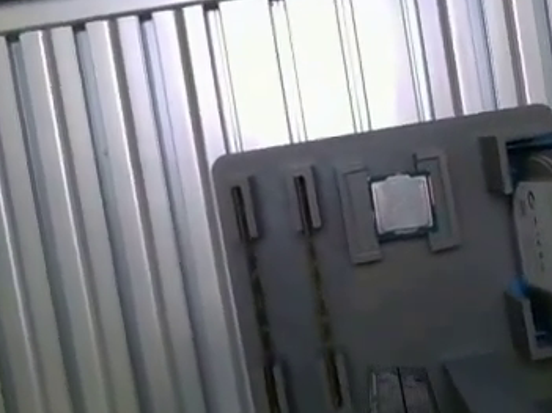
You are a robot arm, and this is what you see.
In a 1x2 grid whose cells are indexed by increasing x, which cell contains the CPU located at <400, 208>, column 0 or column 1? Column 1
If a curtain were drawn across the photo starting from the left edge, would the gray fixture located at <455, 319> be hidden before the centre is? No
